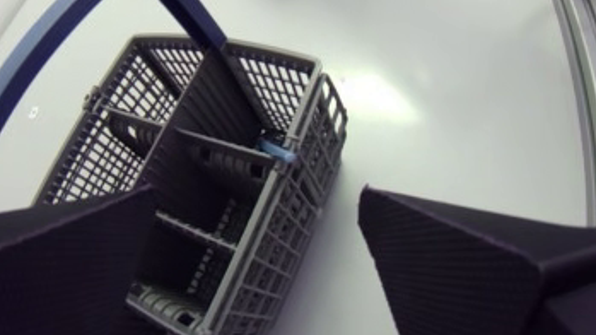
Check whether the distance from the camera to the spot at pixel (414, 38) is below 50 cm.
yes

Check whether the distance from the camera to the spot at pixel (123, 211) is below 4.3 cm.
no

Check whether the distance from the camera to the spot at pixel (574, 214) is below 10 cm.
no

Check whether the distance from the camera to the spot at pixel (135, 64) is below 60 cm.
yes

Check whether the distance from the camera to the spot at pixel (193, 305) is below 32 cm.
yes

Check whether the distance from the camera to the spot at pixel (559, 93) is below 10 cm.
no

